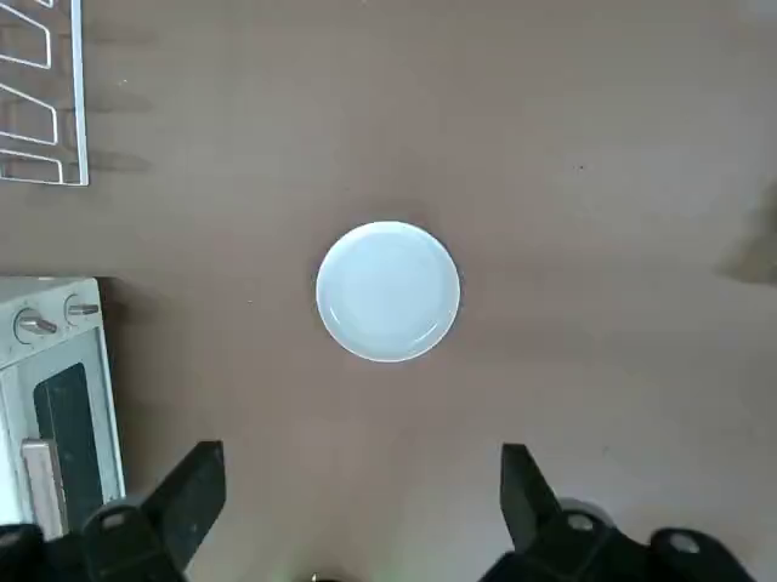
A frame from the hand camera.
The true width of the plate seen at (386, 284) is 7 inches.
